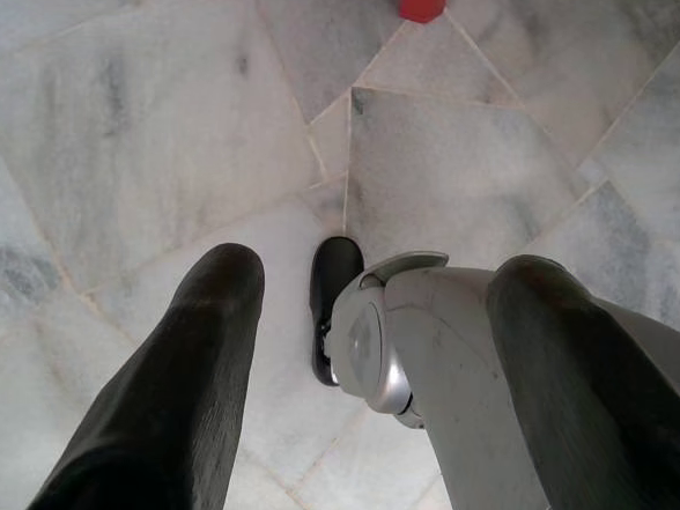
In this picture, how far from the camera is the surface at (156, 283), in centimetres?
62 cm
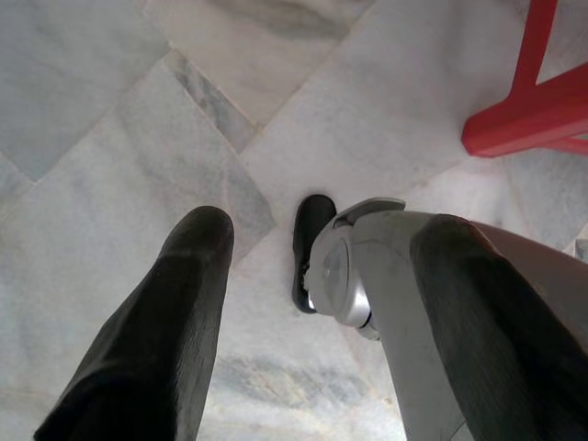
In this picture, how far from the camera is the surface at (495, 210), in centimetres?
66 cm
